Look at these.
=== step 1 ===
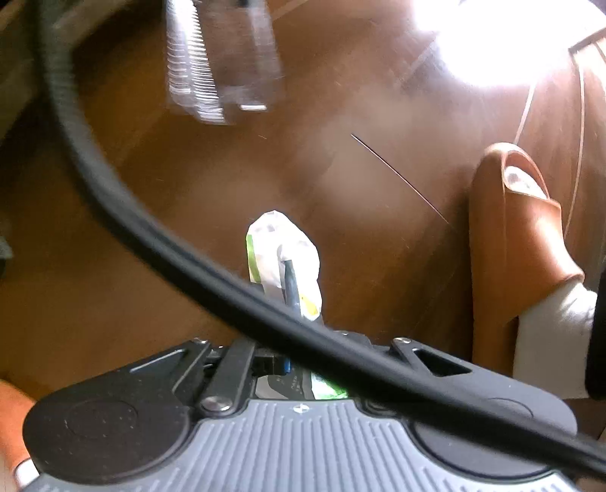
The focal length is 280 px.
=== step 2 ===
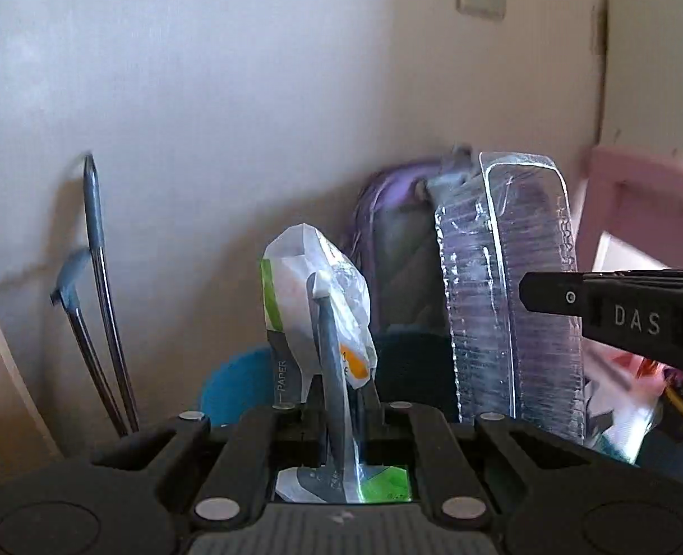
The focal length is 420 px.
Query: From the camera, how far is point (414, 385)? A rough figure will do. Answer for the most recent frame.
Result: approximately 36 cm
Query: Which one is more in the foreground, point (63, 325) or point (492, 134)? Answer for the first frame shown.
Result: point (63, 325)
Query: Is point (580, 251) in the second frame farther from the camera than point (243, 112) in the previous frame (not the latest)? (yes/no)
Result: yes
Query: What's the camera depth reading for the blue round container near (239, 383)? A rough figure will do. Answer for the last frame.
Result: approximately 31 cm
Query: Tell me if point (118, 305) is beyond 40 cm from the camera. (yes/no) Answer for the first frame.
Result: no
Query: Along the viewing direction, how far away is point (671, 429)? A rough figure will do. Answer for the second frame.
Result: approximately 72 cm
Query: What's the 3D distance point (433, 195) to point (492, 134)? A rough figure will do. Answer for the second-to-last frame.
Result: approximately 13 cm
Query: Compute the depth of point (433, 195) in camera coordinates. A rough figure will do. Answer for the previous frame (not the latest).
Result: approximately 22 cm
